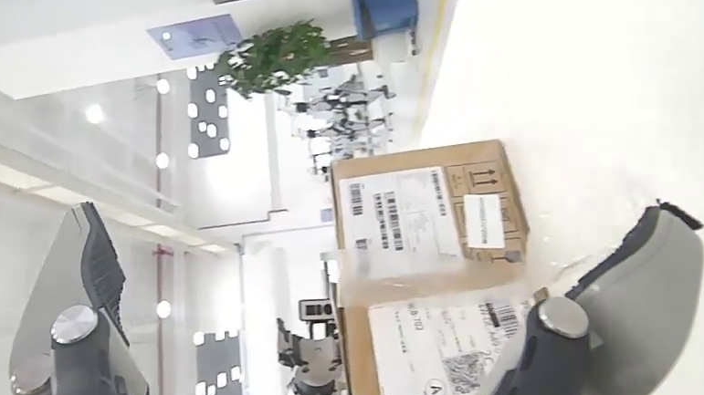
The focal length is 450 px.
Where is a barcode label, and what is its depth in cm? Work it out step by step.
Pixel: (394, 213)
Edge pixels: (390, 193), (398, 250)
Apparent size = √((398 - 390)² + (250 - 193)²) = 58 px
True size ≈ 5.0 cm
Distance from the camera = focal length · true size / apparent size = 450 · 5.0 / 58 = 38.8 cm
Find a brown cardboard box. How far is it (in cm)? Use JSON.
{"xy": [476, 167], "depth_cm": 41.2}
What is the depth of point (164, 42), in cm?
367.8
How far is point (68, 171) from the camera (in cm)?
468.3
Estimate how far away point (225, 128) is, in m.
6.61
